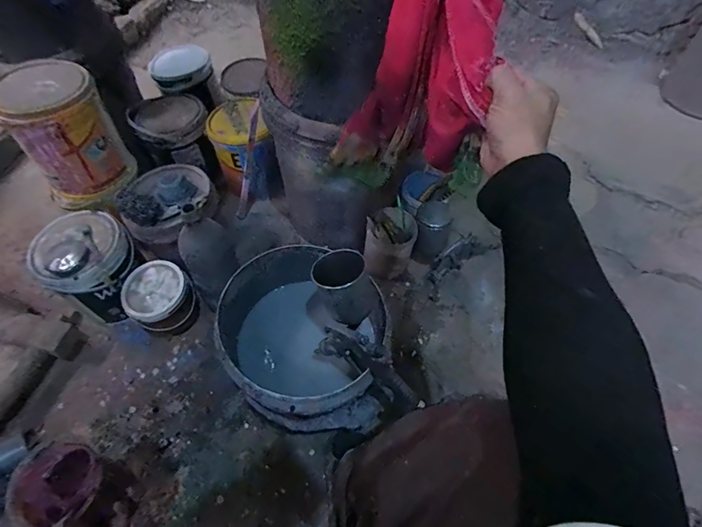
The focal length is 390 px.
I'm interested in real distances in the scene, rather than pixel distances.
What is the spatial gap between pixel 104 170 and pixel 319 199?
0.508 m

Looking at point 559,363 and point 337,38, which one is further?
point 337,38

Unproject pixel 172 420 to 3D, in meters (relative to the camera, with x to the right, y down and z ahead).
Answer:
(-0.365, 0.319, 0.782)

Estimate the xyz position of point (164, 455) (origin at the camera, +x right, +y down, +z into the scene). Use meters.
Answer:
(-0.363, 0.372, 0.744)

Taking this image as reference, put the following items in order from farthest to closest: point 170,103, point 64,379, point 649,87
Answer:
point 649,87 → point 170,103 → point 64,379

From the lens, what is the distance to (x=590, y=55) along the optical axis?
163.3 cm

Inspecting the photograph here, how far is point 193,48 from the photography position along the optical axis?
1.252 m

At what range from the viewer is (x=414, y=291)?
974 mm

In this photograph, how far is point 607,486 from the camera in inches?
9.45

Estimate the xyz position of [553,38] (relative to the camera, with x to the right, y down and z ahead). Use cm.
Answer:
(85.9, -96.2, 173.3)

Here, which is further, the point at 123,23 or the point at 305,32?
the point at 123,23

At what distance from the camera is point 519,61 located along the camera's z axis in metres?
1.565

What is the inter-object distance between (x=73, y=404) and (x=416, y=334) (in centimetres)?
75.9

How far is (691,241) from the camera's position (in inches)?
41.40

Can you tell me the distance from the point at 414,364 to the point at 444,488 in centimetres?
51.8

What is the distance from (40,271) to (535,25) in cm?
196.8

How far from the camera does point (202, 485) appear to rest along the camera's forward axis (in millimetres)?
720

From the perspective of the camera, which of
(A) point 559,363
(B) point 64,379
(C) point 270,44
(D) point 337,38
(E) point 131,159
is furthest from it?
(E) point 131,159

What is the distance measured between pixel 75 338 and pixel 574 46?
2053mm

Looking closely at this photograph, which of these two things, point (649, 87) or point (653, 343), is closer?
point (653, 343)

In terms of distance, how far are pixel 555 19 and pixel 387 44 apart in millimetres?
1644

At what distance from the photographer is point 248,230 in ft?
3.505

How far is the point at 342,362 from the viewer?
657mm
